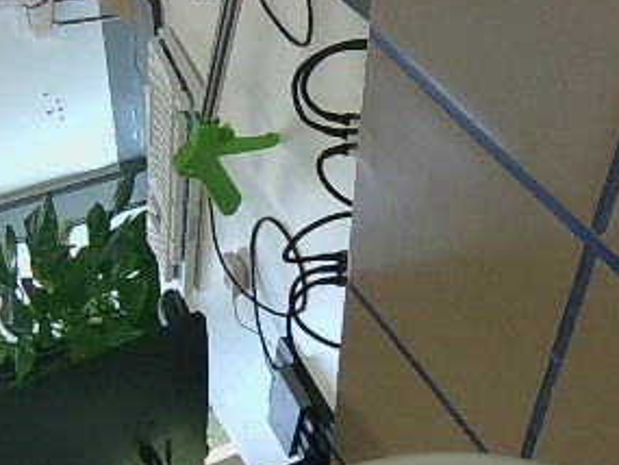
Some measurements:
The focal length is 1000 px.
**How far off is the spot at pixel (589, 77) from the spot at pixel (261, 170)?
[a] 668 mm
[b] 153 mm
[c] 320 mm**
[a] 668 mm

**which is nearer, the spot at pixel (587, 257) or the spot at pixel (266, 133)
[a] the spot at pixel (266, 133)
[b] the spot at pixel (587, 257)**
[b] the spot at pixel (587, 257)

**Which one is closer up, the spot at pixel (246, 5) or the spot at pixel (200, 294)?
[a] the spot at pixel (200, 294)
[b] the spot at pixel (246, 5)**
[b] the spot at pixel (246, 5)

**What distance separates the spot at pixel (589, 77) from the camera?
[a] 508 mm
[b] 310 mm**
[a] 508 mm

